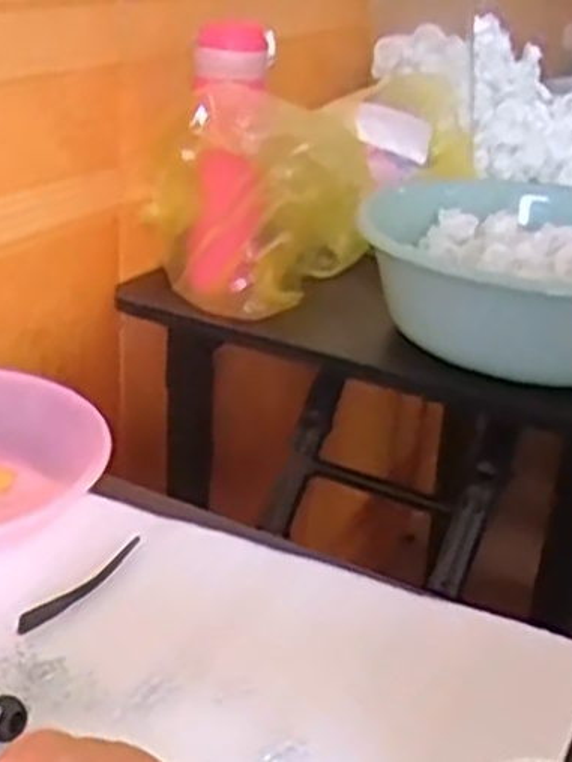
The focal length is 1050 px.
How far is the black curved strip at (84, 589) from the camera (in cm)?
50.3
